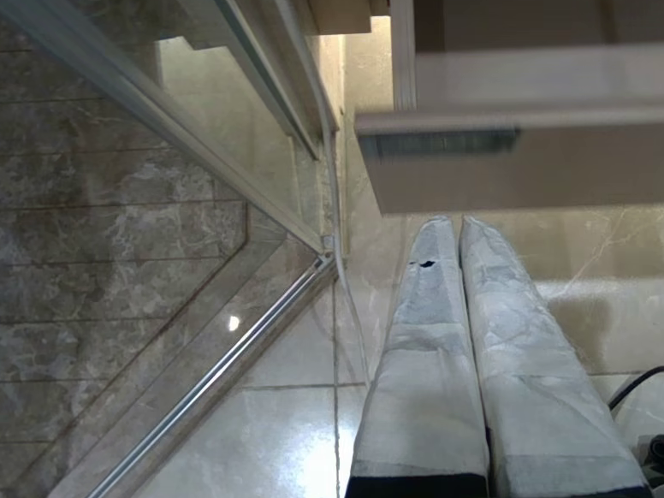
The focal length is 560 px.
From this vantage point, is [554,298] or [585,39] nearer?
[585,39]

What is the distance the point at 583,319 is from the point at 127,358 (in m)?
0.58

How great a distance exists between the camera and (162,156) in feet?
2.49

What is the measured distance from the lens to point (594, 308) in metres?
0.67

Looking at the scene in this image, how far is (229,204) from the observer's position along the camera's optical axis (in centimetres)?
73.4

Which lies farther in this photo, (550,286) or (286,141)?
(550,286)

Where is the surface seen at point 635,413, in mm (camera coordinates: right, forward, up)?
(380, 645, -207)

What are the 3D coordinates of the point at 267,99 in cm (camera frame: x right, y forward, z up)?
(-4.3, 39.8, 10.4)

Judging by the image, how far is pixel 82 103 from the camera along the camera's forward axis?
79.0 centimetres

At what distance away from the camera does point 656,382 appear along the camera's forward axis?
0.65 metres

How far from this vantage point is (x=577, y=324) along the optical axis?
0.67m

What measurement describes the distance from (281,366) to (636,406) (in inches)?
17.73

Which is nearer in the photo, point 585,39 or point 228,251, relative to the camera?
point 585,39

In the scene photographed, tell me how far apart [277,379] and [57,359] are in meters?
0.27

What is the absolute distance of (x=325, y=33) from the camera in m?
0.56

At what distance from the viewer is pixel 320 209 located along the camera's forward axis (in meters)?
0.68

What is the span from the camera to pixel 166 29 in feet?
0.88

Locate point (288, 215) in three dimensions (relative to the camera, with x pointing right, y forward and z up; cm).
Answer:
(-3.6, 50.6, 3.0)

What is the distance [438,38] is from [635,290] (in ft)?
1.37

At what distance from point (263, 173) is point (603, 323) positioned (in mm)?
491

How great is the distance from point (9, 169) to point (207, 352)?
1.179ft
